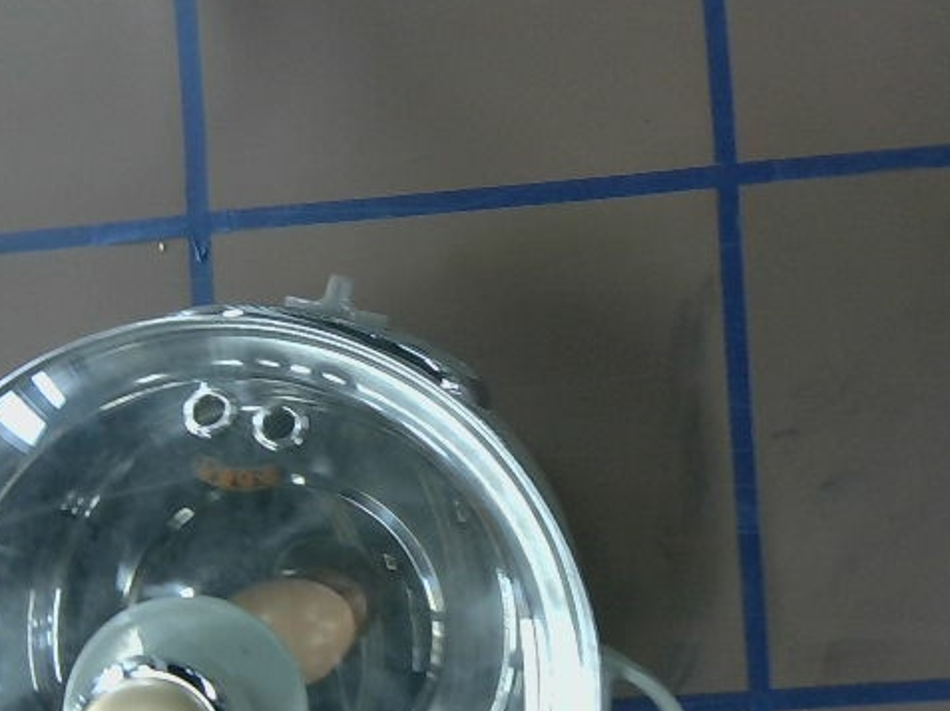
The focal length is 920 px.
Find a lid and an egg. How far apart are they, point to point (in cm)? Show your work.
Lid: at (218, 542), depth ≈ 37.6 cm
Egg: at (305, 612), depth ≈ 34.5 cm
Gap across the image ≈ 4.7 cm
Depth gap = 37.6 - 34.5 = 3.1 cm
Total distance = √(gap across the image² + depth gap²) = √(4.7² + 3.1²) = 5.6 cm
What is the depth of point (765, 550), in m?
0.41
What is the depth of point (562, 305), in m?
0.42
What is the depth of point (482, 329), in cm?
41.8
